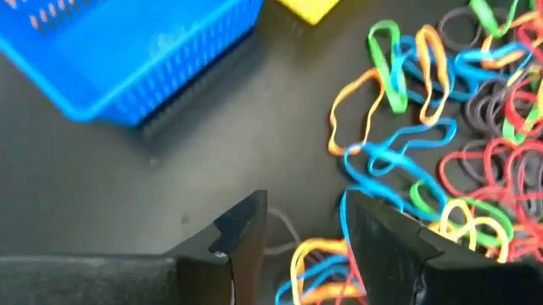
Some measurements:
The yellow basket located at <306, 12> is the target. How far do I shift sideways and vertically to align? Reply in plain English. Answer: 0.015 meters right and 0.088 meters up, roughly.
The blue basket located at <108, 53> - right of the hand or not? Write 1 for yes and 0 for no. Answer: 0
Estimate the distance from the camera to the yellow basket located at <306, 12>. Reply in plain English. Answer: Somewhere near 0.215 meters.
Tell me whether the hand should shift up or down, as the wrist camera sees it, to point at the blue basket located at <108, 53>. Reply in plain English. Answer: I'd say up.
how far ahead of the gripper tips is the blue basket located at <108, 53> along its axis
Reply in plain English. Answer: That'd be 0.107 meters.
